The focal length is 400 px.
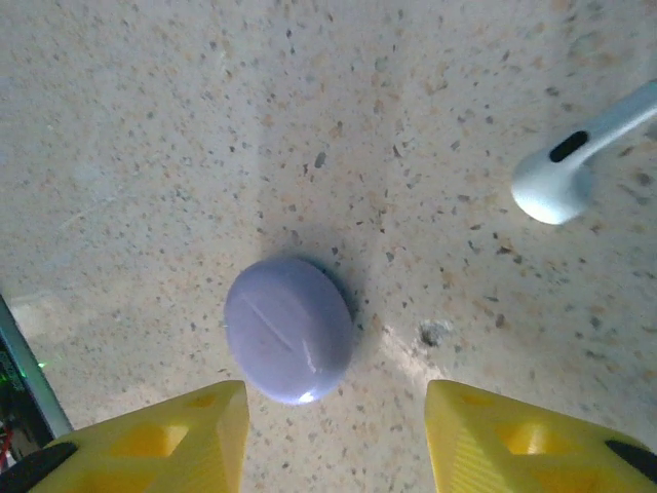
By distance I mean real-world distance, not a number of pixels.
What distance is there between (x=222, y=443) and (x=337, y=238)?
0.239 feet

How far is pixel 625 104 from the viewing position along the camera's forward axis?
0.259ft

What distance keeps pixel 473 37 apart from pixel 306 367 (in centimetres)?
10.0

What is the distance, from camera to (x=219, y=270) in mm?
168

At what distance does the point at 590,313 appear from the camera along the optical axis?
93 millimetres

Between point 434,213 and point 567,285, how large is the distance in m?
0.037

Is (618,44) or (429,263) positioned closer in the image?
(618,44)

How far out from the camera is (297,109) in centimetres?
13.1

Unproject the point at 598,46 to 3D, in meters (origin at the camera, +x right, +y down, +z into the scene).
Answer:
(0.057, -0.043, 0.084)

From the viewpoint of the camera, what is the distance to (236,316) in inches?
5.31

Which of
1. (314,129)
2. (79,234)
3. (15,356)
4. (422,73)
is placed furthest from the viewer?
(15,356)

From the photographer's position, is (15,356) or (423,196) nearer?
(423,196)

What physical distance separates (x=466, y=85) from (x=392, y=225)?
0.042 meters

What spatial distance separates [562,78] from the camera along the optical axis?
8.8 cm

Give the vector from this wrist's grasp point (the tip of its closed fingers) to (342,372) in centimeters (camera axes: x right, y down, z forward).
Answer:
(0.2, 0.3, 3.2)

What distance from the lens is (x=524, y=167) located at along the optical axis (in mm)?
88

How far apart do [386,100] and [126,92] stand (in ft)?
0.444

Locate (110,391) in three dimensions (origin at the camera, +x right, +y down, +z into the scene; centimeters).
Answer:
(-13.9, 8.9, 25.2)

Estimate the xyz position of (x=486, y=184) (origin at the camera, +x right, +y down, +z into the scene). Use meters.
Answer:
(0.040, -0.017, 0.101)

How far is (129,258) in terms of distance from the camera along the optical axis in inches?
8.24

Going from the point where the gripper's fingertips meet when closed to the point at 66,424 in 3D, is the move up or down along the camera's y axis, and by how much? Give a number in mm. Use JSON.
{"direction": "down", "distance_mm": 103}

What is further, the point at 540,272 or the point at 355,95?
the point at 355,95

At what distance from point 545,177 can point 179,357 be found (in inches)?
7.09

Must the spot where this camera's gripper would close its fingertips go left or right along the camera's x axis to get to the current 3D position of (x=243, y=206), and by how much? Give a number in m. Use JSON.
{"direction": "left", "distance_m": 0.034}

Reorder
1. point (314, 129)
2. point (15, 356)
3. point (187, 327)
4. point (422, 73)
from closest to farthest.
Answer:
point (422, 73), point (314, 129), point (187, 327), point (15, 356)

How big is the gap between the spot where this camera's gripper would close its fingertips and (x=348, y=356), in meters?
0.033

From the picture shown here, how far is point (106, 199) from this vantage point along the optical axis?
213 mm
